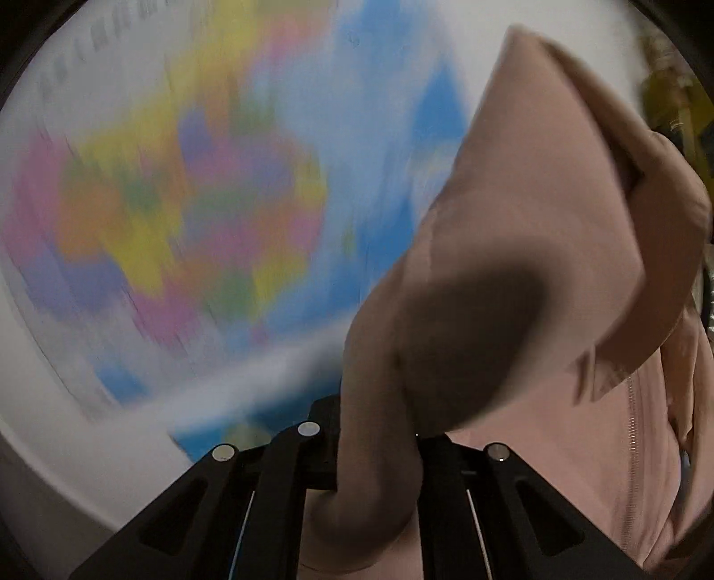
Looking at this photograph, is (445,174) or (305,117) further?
(445,174)

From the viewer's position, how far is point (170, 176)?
0.229 m

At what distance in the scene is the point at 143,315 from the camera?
0.950 feet

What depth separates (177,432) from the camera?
38.9 centimetres

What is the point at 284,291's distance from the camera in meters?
0.328

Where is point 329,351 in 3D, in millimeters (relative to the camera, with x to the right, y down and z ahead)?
(-40, 61, 387)

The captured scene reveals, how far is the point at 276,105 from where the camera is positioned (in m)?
0.229

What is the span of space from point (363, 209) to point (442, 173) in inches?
4.50

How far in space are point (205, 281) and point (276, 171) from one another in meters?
0.154

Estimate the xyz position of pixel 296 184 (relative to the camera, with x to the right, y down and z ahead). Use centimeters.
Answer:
(-6.7, -13.6, 27.5)

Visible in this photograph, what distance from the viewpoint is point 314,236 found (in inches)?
12.04

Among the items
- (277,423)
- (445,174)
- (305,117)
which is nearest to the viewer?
(305,117)

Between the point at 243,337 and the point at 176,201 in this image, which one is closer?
the point at 176,201

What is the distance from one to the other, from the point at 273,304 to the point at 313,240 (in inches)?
3.73

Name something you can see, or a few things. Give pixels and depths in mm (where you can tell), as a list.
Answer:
- dusty-pink zip-up garment [535,249]
- large colourful map [214,188]: 253 mm
- zipper [631,428]

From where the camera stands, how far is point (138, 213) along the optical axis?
234mm

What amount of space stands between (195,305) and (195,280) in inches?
1.34

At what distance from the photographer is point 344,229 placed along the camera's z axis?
0.310 meters
